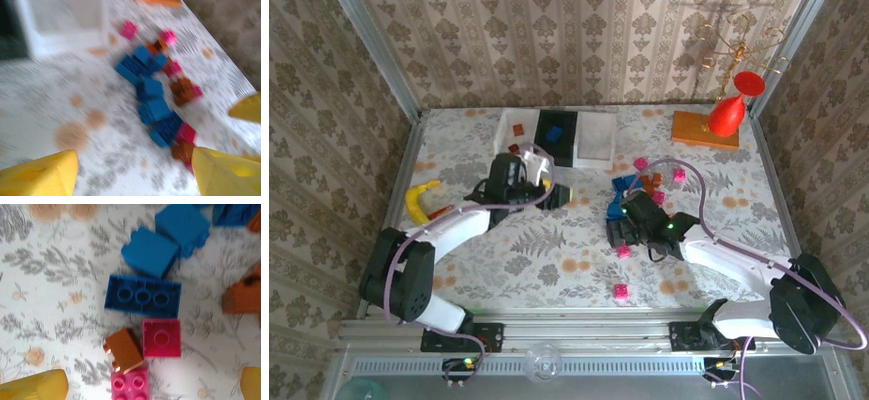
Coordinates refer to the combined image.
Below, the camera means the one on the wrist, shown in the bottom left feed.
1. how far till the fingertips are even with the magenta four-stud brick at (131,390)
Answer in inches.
1.5
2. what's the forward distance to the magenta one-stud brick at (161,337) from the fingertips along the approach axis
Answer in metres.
0.059
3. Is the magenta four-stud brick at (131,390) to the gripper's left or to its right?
left
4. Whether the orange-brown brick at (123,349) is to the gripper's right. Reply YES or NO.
NO.
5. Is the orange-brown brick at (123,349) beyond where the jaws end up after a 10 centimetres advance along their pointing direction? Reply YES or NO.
NO.
